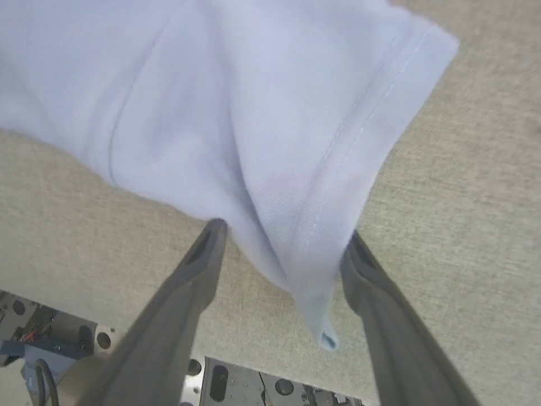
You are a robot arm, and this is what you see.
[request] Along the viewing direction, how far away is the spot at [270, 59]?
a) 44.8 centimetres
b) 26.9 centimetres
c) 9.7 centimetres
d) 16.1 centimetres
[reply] c
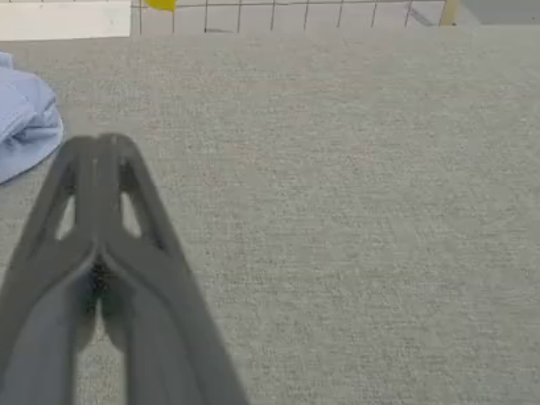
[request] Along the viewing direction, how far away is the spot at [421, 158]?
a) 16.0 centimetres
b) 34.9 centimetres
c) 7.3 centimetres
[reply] b
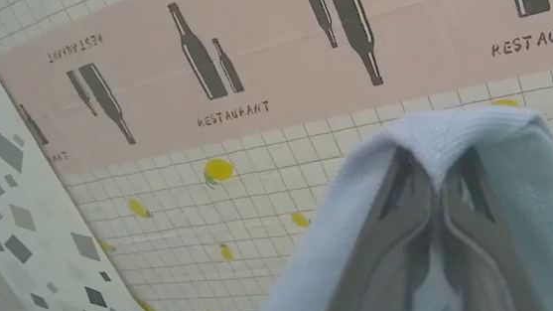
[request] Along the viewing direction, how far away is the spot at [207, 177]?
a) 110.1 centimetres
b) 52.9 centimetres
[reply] a
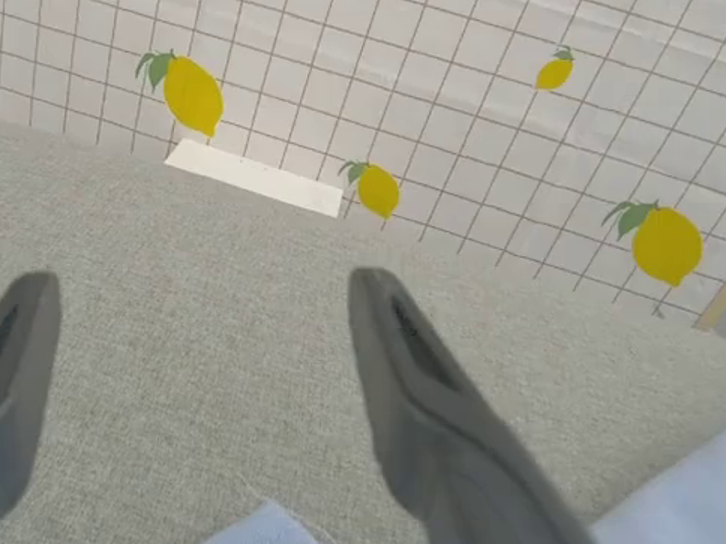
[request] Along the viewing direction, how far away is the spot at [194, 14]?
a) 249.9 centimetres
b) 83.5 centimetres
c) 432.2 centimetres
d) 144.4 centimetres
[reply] b
